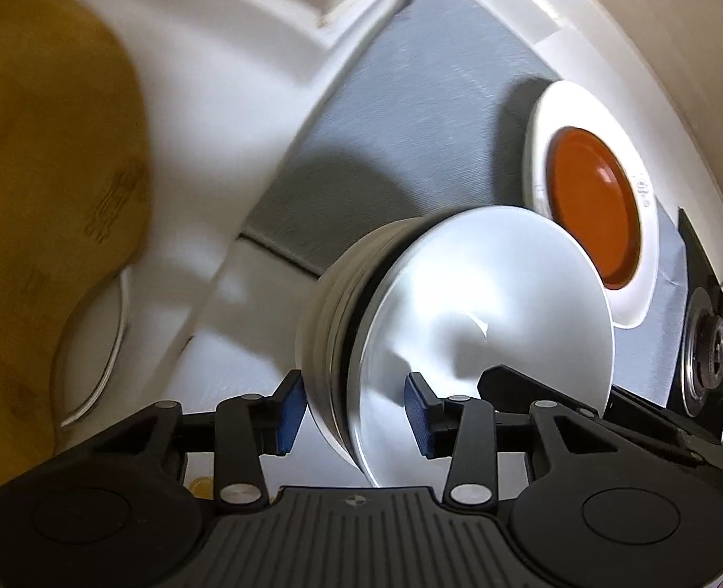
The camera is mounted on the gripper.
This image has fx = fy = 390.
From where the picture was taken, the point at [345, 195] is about 0.227 m away.
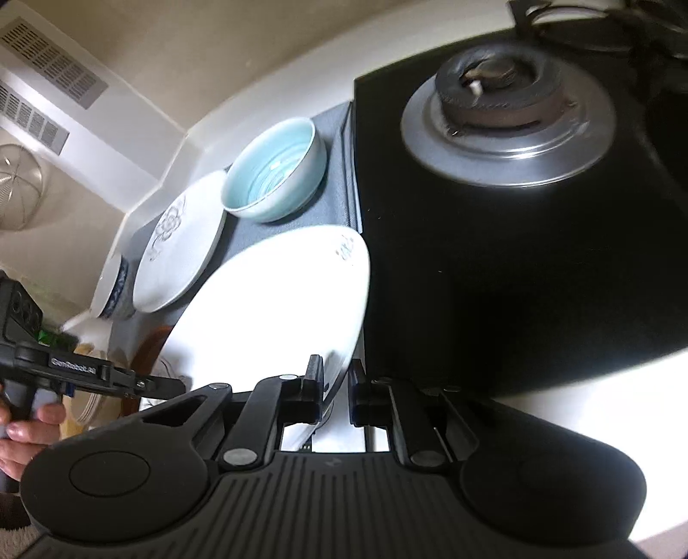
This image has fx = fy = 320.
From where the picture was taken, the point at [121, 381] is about 0.182 m away.
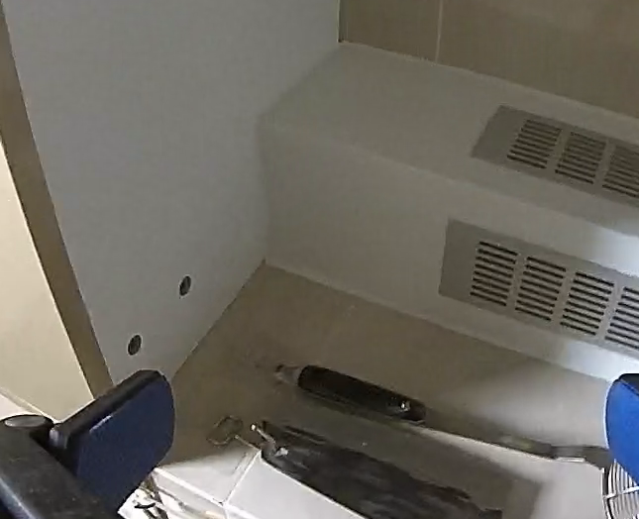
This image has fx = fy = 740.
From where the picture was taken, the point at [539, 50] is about 0.550 m away.
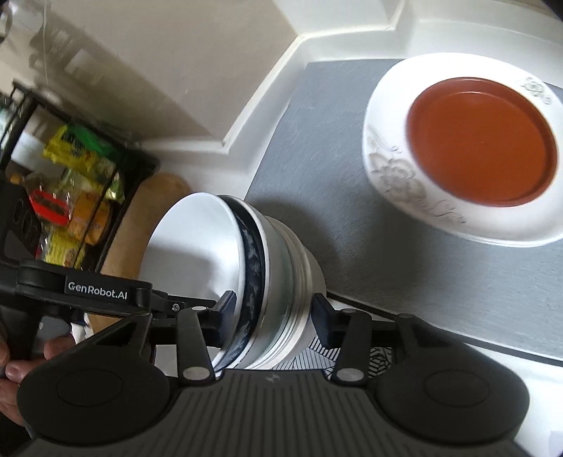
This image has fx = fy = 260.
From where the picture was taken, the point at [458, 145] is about 0.183 m away.
